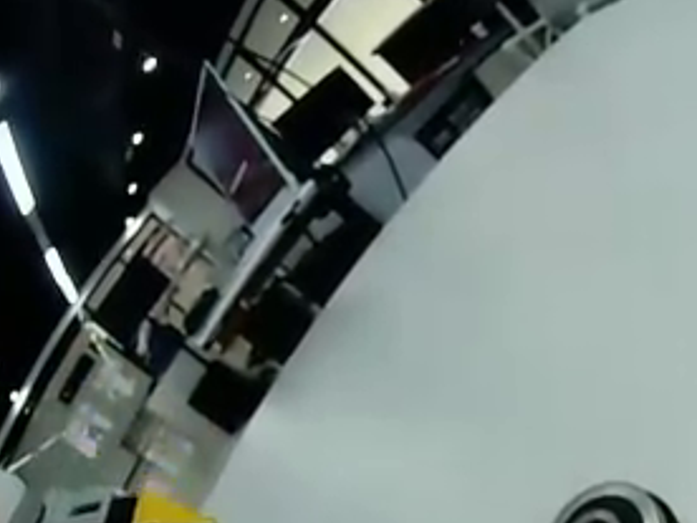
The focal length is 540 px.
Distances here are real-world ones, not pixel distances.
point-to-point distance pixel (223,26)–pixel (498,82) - 2.82 meters
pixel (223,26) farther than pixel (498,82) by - 1.88 meters
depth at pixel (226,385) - 3.63 meters
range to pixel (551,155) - 0.45 meters
